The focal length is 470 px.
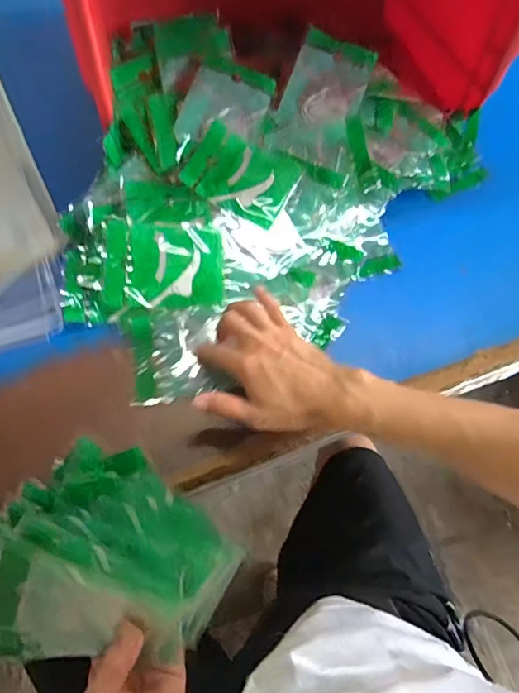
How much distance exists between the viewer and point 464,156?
0.701 m

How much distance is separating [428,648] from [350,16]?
966 mm

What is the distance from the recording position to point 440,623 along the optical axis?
54.2cm

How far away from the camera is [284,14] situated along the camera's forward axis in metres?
0.845

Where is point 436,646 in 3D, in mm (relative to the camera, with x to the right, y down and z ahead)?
(175, 295, 463)

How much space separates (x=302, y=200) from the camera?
599 millimetres

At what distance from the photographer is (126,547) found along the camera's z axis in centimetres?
35.0

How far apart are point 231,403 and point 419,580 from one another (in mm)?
346

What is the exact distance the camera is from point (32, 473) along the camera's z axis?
1.432 ft

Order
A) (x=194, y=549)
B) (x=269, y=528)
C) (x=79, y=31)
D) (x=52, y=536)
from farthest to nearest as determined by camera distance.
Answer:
(x=269, y=528) → (x=79, y=31) → (x=194, y=549) → (x=52, y=536)

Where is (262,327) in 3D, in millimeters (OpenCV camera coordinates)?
(3, -18, 455)

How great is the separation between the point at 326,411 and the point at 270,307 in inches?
5.26

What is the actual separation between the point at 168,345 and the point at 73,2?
13.93 inches

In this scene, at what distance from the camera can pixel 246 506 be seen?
1.129 m

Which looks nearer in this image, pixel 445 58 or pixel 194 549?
pixel 194 549

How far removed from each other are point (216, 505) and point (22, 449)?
2.388ft

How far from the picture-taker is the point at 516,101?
4.194 feet

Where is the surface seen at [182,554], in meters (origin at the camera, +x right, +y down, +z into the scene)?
(-0.059, 0.160, 0.361)

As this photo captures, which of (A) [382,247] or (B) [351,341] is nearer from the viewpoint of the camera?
(B) [351,341]

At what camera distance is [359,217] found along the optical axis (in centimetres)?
60.7

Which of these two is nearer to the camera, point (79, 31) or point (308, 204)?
point (79, 31)

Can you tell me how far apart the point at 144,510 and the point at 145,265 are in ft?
0.903

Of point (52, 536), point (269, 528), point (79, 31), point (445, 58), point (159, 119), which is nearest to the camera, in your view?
point (52, 536)
